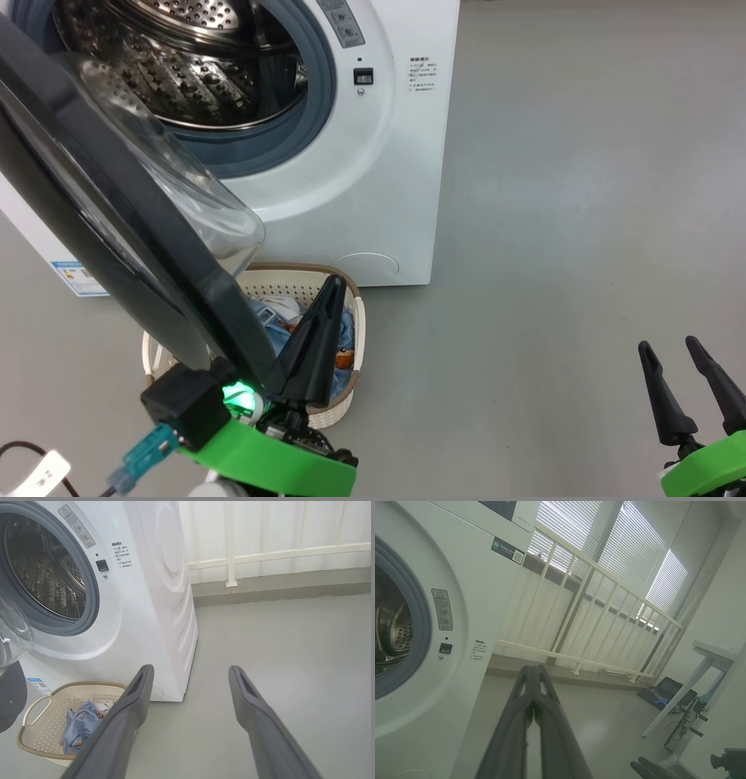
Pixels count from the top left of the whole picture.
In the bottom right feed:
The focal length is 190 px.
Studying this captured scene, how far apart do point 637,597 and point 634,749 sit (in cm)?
139.5

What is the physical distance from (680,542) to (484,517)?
2.560m

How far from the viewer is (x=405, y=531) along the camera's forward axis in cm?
27.8

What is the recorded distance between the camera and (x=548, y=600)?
1580mm

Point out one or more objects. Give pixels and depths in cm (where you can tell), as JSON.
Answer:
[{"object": "white railing", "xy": [584, 616], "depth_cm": 179.8}, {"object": "white table leg", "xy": [675, 703]}]

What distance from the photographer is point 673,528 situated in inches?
81.93

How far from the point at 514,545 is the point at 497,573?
62 mm

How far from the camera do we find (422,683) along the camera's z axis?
0.371m

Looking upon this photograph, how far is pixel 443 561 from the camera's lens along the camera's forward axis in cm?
32.0

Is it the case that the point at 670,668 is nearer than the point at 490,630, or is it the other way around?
the point at 490,630

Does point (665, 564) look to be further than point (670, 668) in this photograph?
No

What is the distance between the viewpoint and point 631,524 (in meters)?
1.786

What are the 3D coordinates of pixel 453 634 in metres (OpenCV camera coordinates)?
(-0.225, -0.011, 0.377)

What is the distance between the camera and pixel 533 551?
53.10 inches

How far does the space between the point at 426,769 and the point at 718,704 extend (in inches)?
56.15

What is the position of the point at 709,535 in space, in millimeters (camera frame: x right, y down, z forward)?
(1834, -1289, 2489)

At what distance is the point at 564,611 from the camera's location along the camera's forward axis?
1.705 meters

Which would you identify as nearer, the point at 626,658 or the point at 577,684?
the point at 577,684
